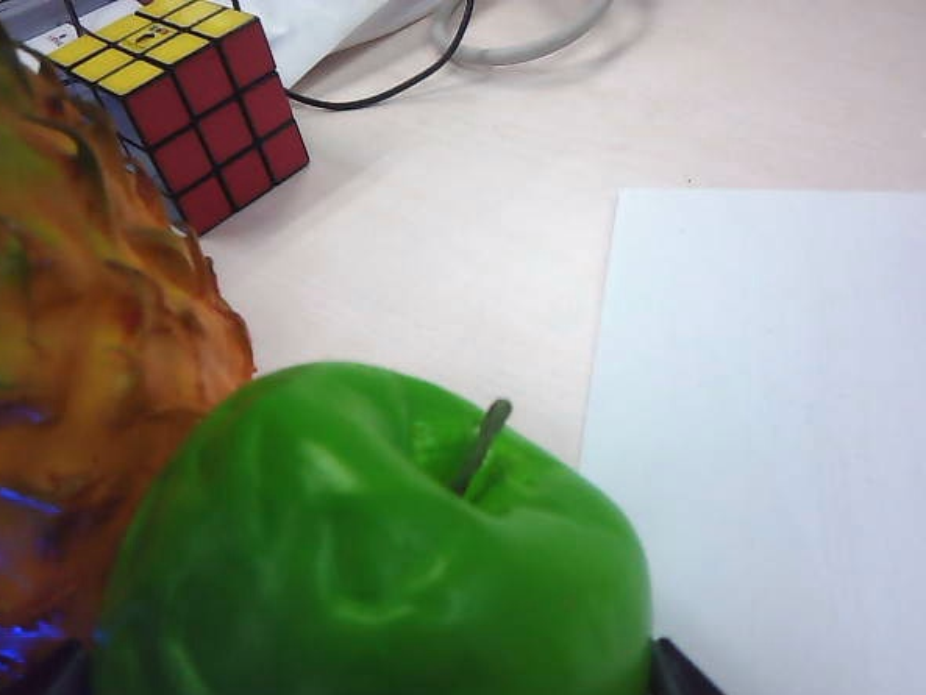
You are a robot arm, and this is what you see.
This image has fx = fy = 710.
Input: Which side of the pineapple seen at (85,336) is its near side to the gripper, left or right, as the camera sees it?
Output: right
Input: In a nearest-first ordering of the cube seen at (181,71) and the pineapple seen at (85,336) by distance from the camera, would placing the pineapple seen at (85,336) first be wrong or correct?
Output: correct
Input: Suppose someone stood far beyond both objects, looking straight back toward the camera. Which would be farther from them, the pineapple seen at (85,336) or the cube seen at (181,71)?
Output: the pineapple
